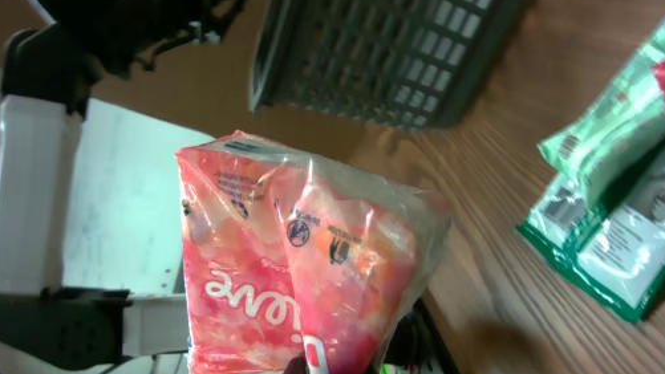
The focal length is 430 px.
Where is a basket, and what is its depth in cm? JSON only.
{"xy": [377, 53], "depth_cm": 52.2}
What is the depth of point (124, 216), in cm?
253.3
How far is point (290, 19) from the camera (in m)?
0.47
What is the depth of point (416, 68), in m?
0.55
